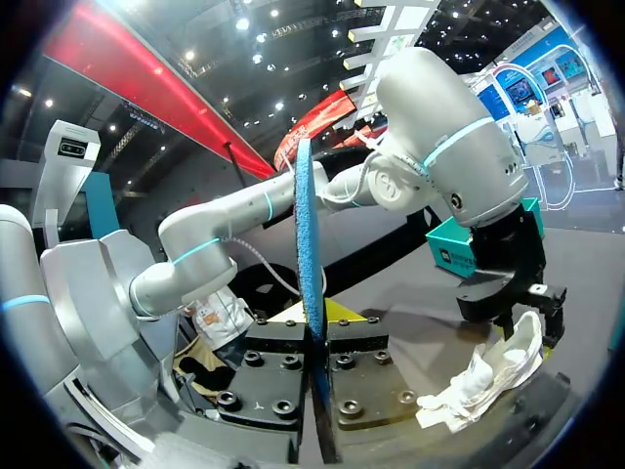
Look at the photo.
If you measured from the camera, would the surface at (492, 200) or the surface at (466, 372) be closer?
the surface at (492, 200)
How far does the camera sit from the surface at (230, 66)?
I'd say 3.785 meters.
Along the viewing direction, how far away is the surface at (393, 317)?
That's 0.598 meters.
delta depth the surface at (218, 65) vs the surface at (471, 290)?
The surface at (218, 65) is farther by 3.419 meters.
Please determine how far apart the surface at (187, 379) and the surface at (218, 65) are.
About 5.837 meters.
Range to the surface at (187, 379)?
Maybe 0.725 meters.
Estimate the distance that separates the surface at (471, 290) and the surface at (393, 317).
About 0.520 meters.
